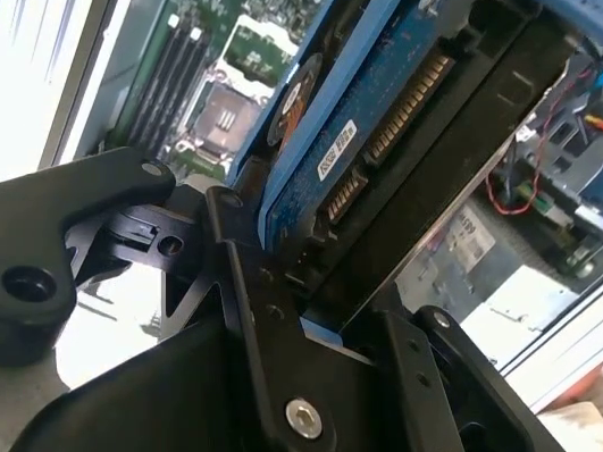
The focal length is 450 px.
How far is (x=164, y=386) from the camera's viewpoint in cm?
6.7

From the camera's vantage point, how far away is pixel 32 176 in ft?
0.28

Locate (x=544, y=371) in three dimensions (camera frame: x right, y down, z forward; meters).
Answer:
(0.219, 0.131, 0.417)

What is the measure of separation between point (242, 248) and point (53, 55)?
43.8cm

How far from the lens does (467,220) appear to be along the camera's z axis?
441 mm

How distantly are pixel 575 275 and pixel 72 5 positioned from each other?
1.680 ft

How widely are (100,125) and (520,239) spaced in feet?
1.31

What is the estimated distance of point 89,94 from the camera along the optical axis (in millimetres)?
275

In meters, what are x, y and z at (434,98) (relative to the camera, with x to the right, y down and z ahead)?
(0.026, -0.025, 0.088)

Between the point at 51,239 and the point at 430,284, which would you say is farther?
the point at 430,284

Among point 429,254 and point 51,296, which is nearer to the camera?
point 51,296

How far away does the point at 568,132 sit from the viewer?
0.37 metres

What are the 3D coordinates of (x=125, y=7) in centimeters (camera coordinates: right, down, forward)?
(-10.2, -12.7, 25.2)

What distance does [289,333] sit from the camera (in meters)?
0.08

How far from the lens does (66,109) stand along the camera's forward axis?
0.912 ft

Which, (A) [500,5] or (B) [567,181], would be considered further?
(B) [567,181]

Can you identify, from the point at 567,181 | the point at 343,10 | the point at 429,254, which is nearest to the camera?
the point at 343,10

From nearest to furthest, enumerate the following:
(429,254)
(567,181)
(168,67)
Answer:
(567,181) → (168,67) → (429,254)

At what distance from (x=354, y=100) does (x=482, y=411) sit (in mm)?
75

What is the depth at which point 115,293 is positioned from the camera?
393 millimetres

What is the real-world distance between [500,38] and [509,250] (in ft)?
1.08

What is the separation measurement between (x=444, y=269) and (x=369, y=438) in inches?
14.84

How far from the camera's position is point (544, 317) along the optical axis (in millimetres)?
382
